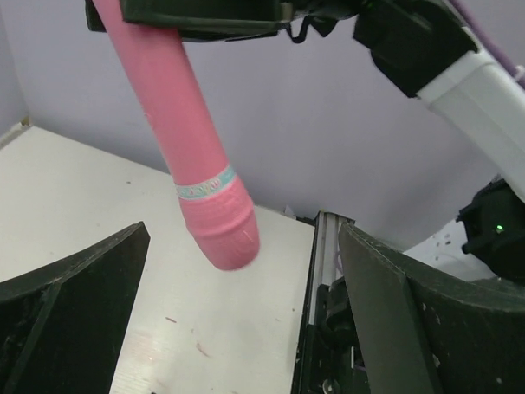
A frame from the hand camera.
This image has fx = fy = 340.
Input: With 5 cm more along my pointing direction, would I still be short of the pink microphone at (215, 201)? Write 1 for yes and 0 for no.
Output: 0
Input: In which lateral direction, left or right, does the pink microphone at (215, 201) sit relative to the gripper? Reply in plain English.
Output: To bring the tool in line with the pink microphone at (215, 201), nudge it left.
